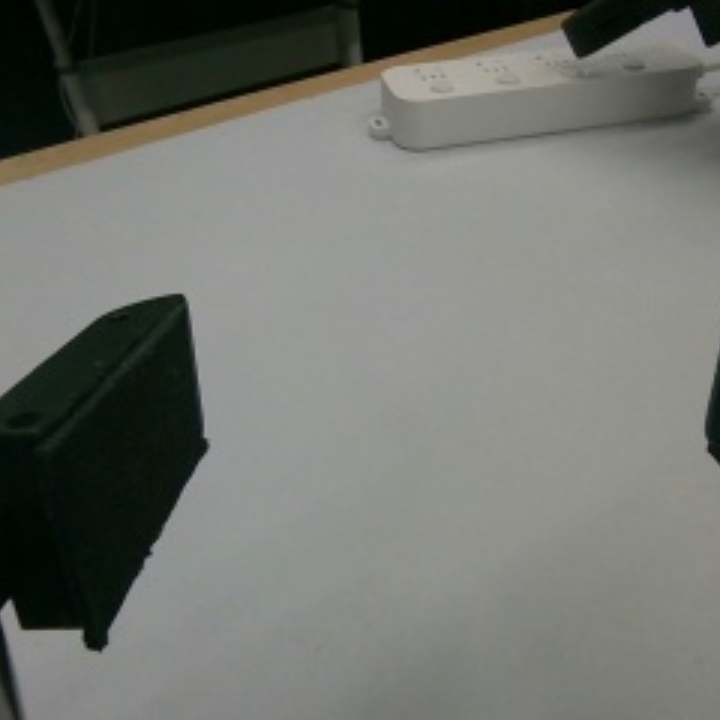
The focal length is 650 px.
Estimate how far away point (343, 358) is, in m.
0.261
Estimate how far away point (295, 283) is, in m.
0.304
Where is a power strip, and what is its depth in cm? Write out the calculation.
Position in the image: (466, 100)
Edges: (383, 111), (699, 73)
Span in the image = sqrt((699 - 383)^2 + (111 - 73)^2) = 318 px
Actual span ≈ 20.3 cm
Depth = focal length * actual span / span in the image = 650 * 20.3 / 318 = 41.5 cm
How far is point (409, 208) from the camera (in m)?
0.353
